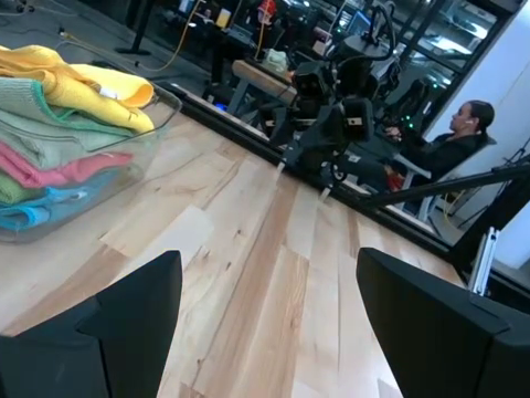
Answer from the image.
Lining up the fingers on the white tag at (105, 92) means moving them 12.8 centimeters to the left and 3.9 centimeters up.
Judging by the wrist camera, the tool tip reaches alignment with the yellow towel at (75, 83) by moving up.
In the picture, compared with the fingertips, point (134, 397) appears lower.
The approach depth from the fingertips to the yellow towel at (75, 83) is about 21.9 centimeters.
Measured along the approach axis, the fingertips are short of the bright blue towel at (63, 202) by 19.4 centimeters.
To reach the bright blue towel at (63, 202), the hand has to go left.
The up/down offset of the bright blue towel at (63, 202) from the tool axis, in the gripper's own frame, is 5.1 centimeters down.
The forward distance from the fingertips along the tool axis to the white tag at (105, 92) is 23.8 centimeters.
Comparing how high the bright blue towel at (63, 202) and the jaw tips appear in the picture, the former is higher.
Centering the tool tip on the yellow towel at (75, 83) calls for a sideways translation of 14.5 centimeters to the left.
